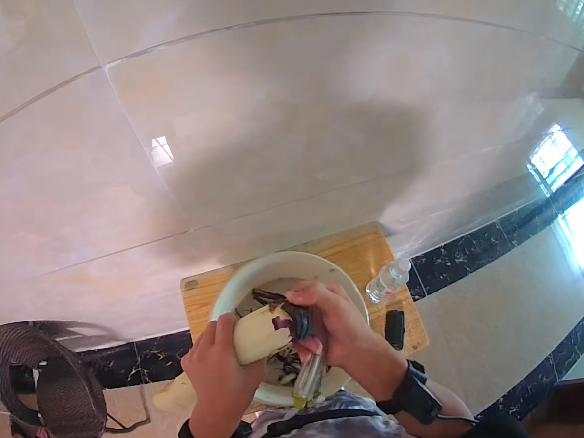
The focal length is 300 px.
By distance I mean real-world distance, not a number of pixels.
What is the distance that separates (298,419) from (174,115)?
0.50 m

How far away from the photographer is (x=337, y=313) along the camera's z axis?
322 millimetres

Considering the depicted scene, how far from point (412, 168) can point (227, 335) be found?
0.59 meters

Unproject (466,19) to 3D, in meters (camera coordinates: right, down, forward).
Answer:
(0.256, -0.286, 0.312)

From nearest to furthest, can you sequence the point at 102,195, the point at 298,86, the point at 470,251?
the point at 298,86 → the point at 102,195 → the point at 470,251

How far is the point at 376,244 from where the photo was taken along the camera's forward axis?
87.0cm

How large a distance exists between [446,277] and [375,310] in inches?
44.52

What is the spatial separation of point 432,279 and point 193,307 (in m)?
1.44

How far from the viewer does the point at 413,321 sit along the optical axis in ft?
2.53

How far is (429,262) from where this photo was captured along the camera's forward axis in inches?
67.76

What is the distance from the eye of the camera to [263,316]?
0.32 meters

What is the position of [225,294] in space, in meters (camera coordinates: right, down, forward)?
(-0.150, 0.174, 0.667)

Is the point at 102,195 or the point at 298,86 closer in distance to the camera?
the point at 298,86

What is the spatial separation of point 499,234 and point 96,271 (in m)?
2.35

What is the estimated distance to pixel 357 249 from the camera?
33.78 inches

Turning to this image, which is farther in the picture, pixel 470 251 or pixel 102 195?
pixel 470 251

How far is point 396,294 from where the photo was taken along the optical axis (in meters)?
0.81

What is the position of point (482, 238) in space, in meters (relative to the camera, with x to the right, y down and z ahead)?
(1.345, 0.129, 1.828)

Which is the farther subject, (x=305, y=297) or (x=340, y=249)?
(x=340, y=249)

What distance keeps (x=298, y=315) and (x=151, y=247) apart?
44.6 centimetres

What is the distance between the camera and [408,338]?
2.452 feet

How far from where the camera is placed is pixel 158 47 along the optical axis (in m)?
0.25

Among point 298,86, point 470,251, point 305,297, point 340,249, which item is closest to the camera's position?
point 305,297
